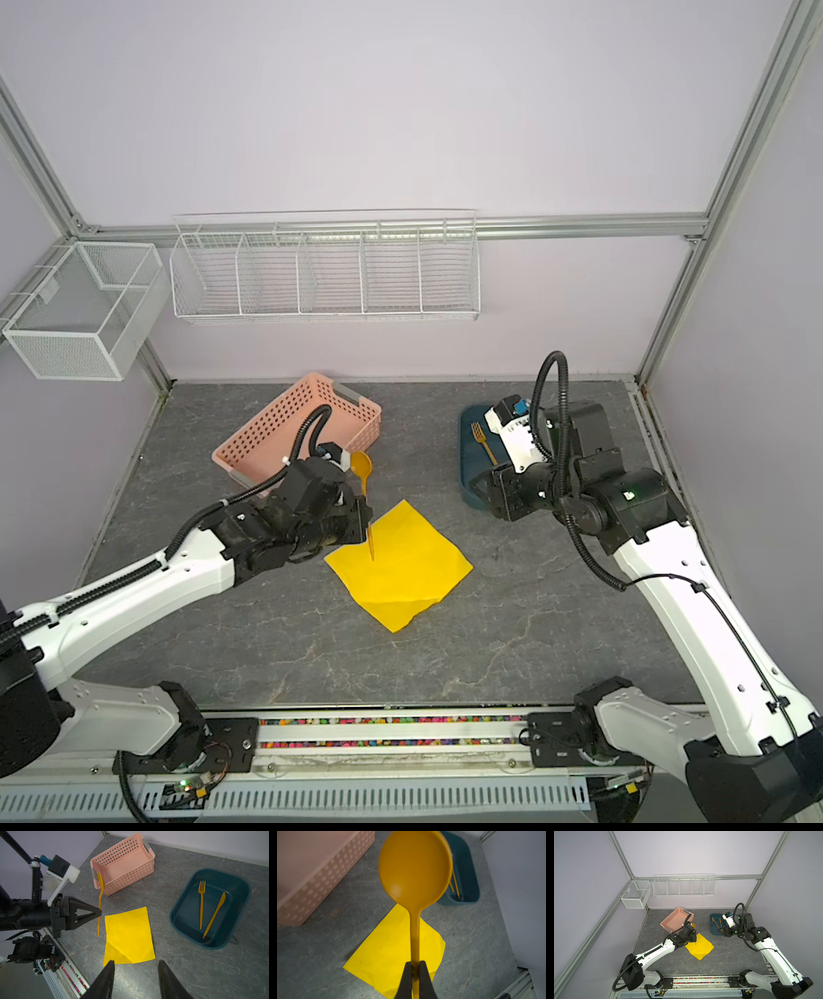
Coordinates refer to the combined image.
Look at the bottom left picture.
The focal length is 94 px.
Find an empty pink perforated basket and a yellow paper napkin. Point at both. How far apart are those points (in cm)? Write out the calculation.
Empty pink perforated basket: at (127, 879), depth ≈ 44.0 cm
Yellow paper napkin: at (127, 936), depth ≈ 39.2 cm
Gap across the image ≈ 23.8 cm
Depth gap = 44.0 − 39.2 = 4.8 cm
Straight-line distance = √(gap across the image² + depth gap²) = √(23.8² + 4.8²) = 24.3 cm
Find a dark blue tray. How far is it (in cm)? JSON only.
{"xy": [186, 912], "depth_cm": 36.2}
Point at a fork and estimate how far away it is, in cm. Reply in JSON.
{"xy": [202, 903], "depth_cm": 35.1}
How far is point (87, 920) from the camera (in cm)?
24.9
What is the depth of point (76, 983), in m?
0.387
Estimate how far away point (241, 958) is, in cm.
27.9
